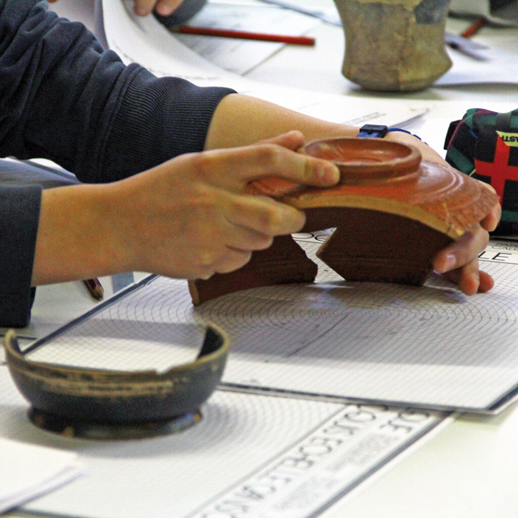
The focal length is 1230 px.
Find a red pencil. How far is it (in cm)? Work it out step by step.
Pixel: (244, 35)
Endpoints: (172, 28), (314, 42)
Span in the image = √((314 − 172)² + (42 − 28)²) = 143 px
True span ≈ 14.5 cm
Depth = focal length × true span ÷ span in the image = 1230 × 14.5 ÷ 143 = 124.7 cm
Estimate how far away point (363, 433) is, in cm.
52.6
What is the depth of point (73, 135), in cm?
75.2
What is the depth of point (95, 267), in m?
0.605
